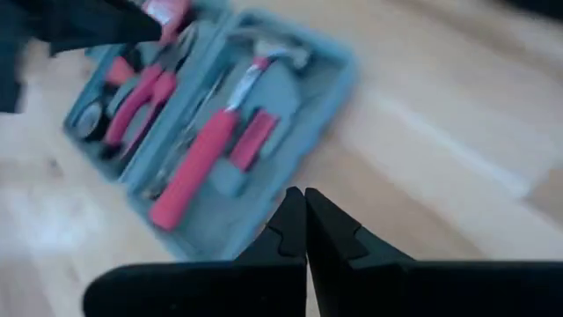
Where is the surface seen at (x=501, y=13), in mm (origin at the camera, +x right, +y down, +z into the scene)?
(152, -99, 194)

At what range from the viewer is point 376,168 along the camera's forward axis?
204mm

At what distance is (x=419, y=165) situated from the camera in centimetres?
19.4

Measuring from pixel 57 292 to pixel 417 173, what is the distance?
362mm

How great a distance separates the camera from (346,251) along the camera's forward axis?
0.205 ft

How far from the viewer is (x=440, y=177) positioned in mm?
188

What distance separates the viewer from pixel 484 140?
0.183 m

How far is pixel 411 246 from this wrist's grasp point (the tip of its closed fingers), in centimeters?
11.4

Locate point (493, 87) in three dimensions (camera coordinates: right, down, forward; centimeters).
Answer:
(14.1, -4.7, 18.7)

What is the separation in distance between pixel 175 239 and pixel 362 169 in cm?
15.6

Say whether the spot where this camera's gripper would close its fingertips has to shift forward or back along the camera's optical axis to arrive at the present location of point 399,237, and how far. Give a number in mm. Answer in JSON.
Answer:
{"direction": "forward", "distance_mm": 80}

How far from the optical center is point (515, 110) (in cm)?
17.9

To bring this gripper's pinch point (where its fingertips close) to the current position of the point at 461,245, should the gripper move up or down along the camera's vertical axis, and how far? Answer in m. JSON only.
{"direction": "down", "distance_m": 0.035}

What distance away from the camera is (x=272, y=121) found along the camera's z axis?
21.9cm

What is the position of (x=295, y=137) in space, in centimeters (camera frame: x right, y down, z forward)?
(1.1, -1.5, 21.2)

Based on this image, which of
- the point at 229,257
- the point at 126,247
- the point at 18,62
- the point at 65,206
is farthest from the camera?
the point at 65,206

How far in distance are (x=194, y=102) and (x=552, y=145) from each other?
0.255 metres

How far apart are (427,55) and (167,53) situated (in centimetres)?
22.9

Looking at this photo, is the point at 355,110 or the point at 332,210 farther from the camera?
the point at 355,110

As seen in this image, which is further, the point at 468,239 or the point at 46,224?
the point at 46,224

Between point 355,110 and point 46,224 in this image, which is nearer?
point 355,110

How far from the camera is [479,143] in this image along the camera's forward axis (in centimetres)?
18.3

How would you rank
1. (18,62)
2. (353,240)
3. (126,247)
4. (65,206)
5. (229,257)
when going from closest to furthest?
(353,240) < (18,62) < (229,257) < (126,247) < (65,206)

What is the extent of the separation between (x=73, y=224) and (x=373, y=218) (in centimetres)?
30.8

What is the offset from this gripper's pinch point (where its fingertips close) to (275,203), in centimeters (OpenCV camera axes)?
(-1.4, 1.5, 10.0)

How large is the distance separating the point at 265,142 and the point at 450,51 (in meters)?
0.148

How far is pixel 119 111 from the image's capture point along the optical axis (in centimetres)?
27.2
